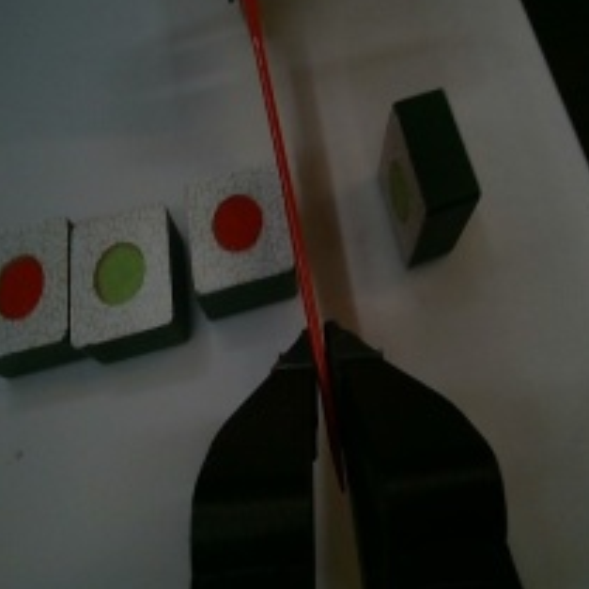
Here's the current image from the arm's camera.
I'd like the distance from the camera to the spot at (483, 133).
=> about 0.188m
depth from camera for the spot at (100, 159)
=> about 0.195m
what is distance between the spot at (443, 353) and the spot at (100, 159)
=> about 0.160m
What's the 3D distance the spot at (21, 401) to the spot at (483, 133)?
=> about 0.209m
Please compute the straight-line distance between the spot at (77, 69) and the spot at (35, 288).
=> about 0.091m
